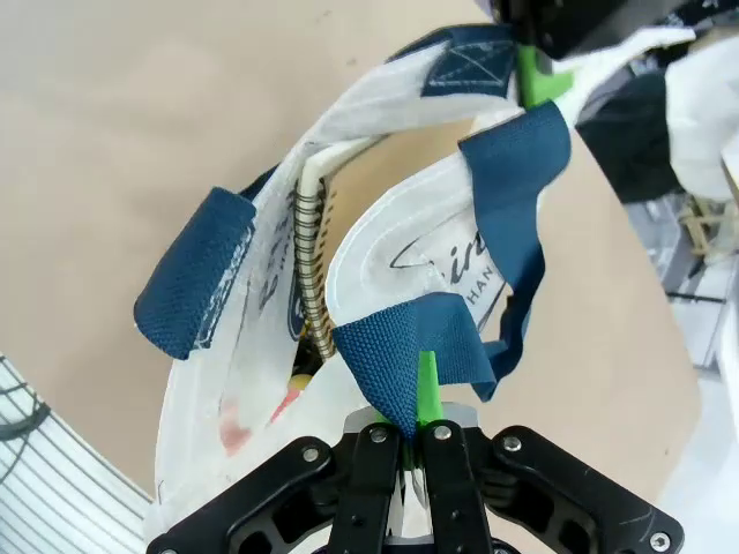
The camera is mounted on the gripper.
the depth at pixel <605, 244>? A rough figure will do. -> Approx. 49 cm
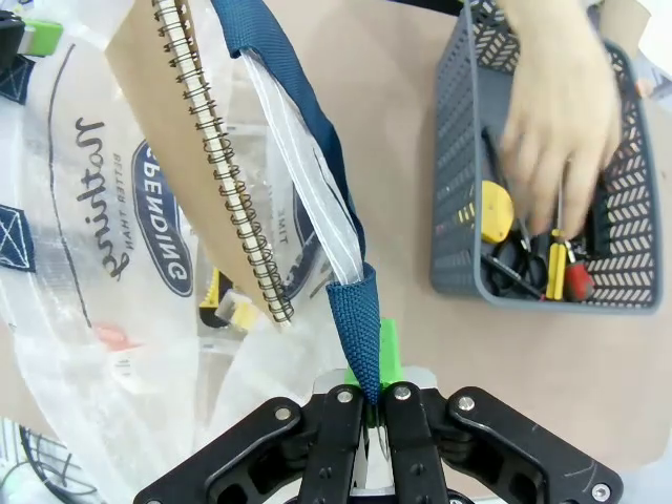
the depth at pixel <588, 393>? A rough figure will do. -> Approx. 38 cm
